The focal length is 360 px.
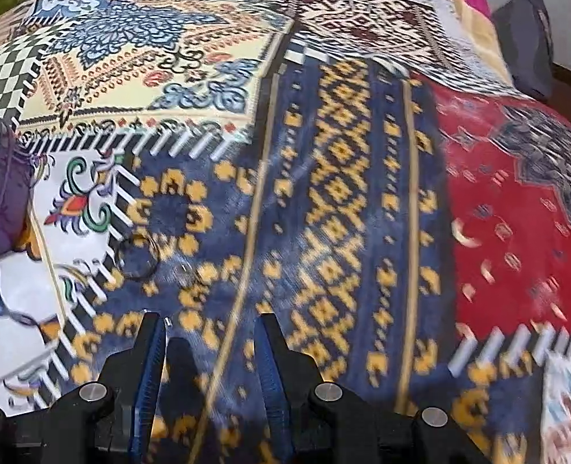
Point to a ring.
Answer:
(139, 253)

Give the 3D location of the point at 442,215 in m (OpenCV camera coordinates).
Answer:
(0.071, -0.007, 0.149)

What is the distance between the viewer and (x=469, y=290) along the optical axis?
0.122 meters

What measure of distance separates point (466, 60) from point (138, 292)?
0.434 metres

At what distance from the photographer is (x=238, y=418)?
123 mm

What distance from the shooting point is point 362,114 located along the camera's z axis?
165 millimetres

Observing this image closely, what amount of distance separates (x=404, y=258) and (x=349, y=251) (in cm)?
2.4

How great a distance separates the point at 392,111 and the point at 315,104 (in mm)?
39

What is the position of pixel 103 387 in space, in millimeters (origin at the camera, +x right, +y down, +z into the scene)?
(-41, 37, 69)

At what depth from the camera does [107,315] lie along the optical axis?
13.6cm

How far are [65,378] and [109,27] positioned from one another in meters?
0.238

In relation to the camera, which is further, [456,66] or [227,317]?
[456,66]

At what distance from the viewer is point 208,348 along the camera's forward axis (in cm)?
13.5

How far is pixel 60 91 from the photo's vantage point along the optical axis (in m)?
0.183

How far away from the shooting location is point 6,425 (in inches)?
1.97

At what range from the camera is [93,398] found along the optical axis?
65mm

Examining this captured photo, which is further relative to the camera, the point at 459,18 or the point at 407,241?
the point at 459,18

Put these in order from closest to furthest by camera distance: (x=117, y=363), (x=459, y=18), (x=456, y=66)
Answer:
(x=117, y=363)
(x=456, y=66)
(x=459, y=18)
